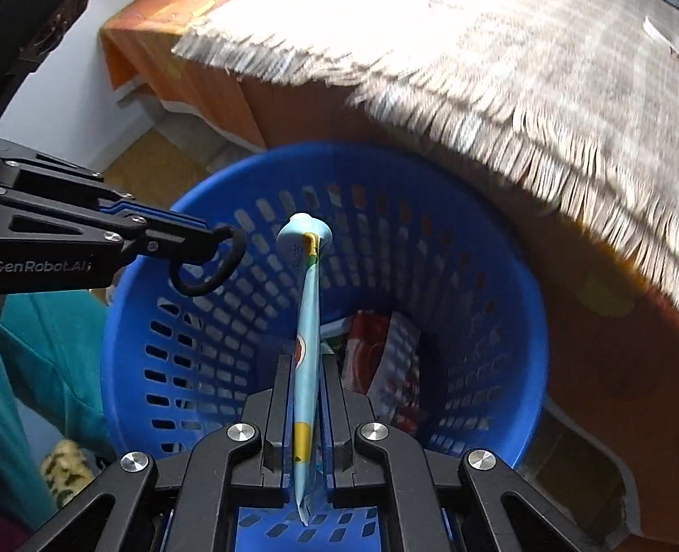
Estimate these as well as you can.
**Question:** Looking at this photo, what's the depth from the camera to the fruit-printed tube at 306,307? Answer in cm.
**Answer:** 11

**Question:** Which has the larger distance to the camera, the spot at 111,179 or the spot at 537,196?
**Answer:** spot at 111,179

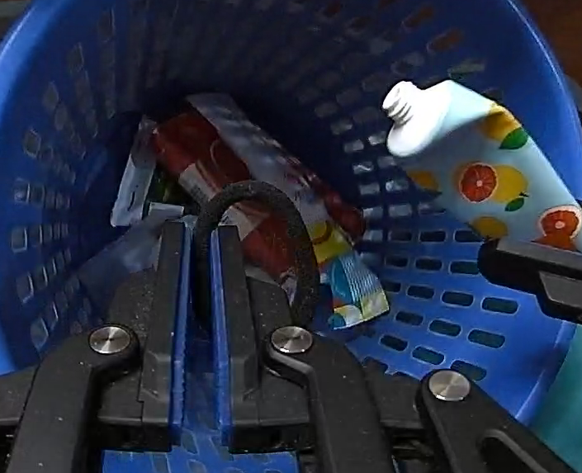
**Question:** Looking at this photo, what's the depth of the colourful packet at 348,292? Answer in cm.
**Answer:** 30

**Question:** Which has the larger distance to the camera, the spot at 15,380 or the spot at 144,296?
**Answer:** spot at 144,296

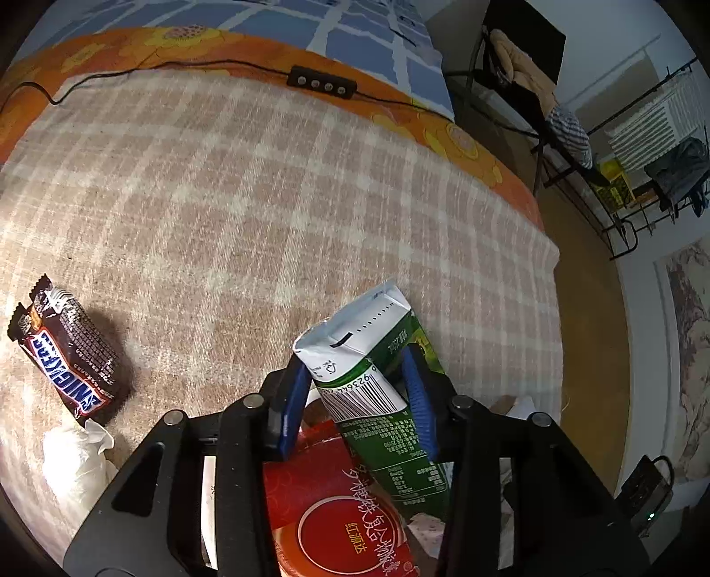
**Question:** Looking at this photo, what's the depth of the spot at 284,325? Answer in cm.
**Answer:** 14

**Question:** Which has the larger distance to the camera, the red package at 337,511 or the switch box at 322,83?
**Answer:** switch box

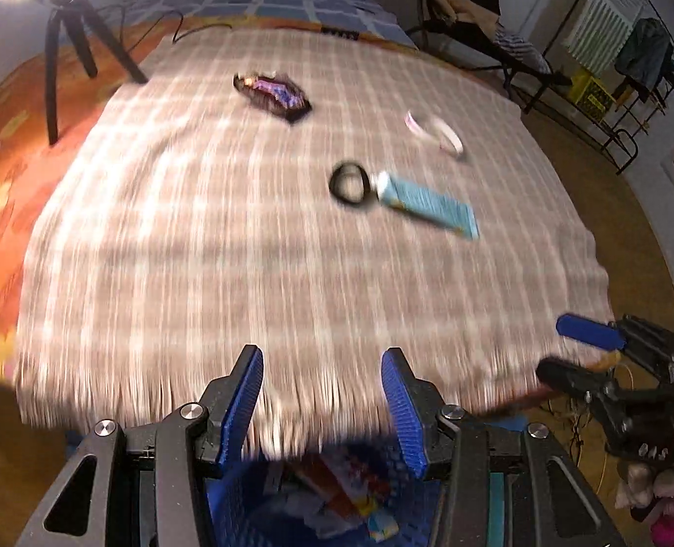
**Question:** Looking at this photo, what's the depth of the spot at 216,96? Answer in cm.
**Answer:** 25

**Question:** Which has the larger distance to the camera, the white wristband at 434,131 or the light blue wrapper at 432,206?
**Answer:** white wristband

